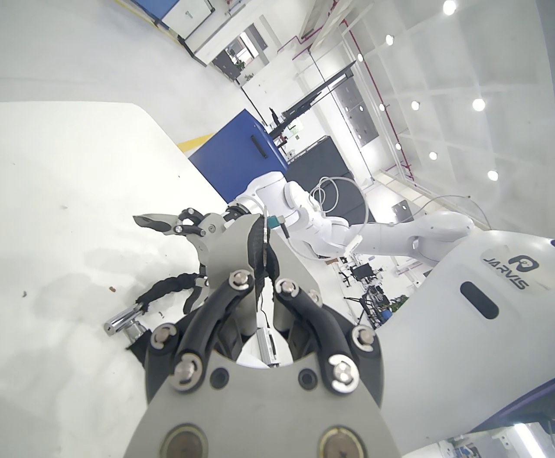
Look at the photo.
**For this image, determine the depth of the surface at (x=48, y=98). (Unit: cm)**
approximately 103.5 cm

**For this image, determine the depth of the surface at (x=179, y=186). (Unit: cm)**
approximately 56.8 cm

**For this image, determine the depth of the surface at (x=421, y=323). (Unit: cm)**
approximately 35.8 cm

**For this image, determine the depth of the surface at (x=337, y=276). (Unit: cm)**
approximately 594.9 cm

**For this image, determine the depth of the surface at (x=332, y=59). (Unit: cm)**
approximately 572.2 cm

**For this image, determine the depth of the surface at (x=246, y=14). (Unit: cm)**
approximately 415.2 cm

